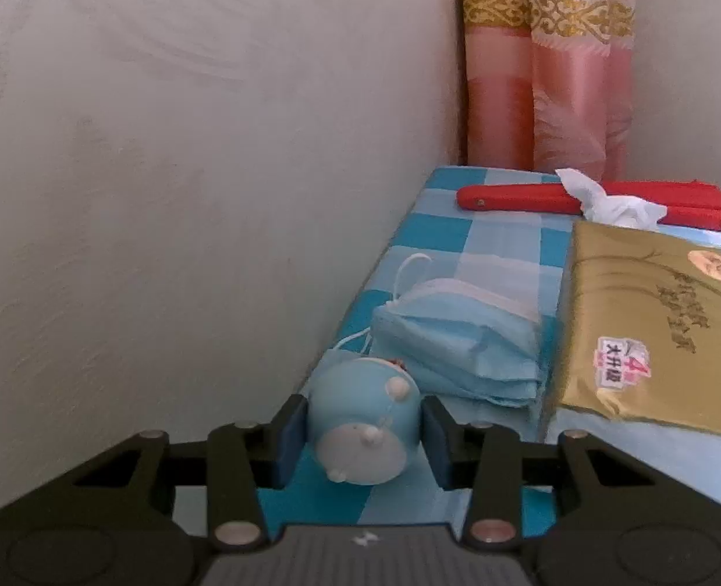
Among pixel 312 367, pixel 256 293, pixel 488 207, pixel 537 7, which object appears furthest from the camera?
pixel 537 7

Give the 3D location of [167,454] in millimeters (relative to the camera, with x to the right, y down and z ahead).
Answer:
(-43, 36, 86)

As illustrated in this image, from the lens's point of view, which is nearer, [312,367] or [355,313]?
[312,367]

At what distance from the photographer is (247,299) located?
0.166 m

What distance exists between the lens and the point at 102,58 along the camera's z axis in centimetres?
8.3

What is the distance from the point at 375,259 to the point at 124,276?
8.14 inches

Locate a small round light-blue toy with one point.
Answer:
(362, 423)

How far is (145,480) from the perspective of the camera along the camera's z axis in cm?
7.1

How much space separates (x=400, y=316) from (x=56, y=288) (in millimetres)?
142

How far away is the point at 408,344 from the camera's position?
191 mm

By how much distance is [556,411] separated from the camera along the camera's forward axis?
0.406 feet

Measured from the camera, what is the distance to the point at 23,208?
7.3cm

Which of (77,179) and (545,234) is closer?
(77,179)

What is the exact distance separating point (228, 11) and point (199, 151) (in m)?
0.052

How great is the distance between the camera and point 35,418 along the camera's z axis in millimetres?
80

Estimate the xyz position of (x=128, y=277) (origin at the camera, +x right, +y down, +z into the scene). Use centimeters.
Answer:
(-6.4, -0.4, 10.8)

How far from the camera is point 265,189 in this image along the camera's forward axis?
16.6cm

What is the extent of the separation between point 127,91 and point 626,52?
59.8 cm
